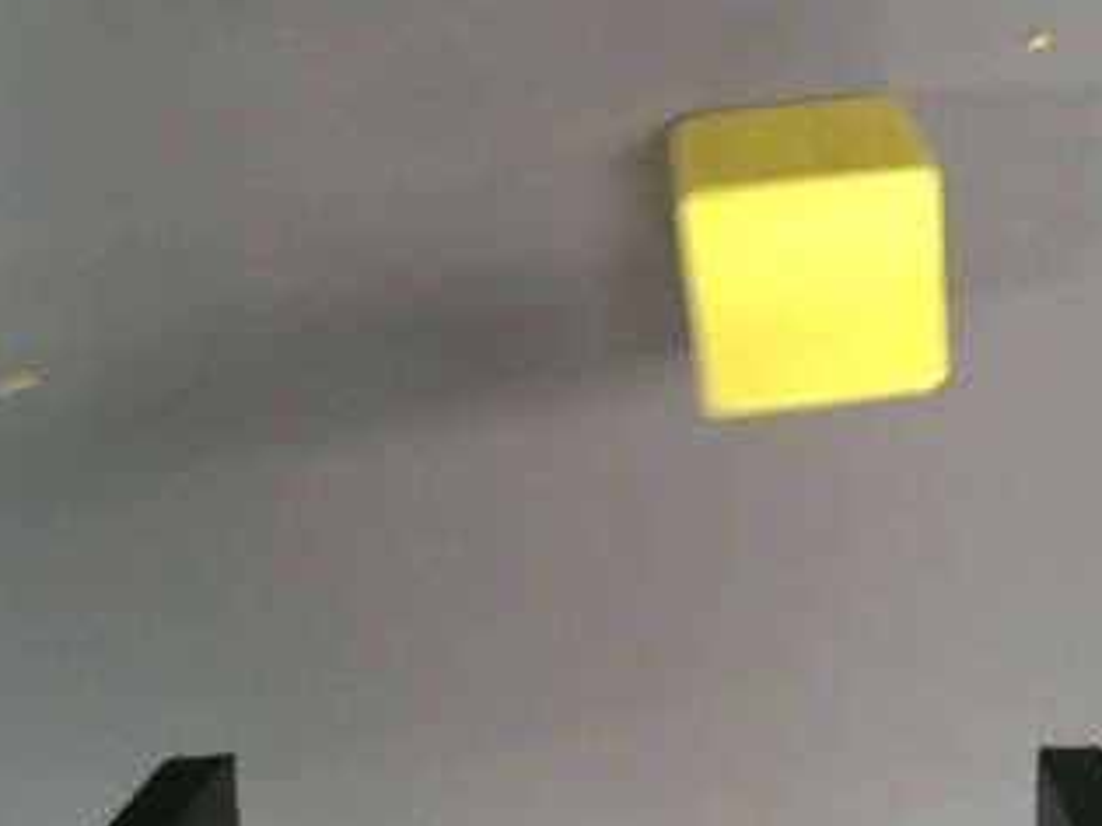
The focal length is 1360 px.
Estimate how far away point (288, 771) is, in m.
0.371
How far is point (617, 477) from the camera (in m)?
0.335
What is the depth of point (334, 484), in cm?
33.2
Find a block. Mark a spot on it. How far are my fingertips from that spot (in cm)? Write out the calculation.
Where the fingertips would meet: at (640, 775), depth: about 16.4 cm
Block: at (813, 246), depth: about 25.5 cm
Forward = object depth - fingertip depth = 25.5 - 16.4 = 9.1 cm
Right of the fingertips: about 2.7 cm
Down from the fingertips: about -6.6 cm
Straight-line distance = sqrt(forward^2 + right^2 + down^2) = sqrt(9.1^2 + 2.7^2 + (-6.6)^2) = 11.6 cm
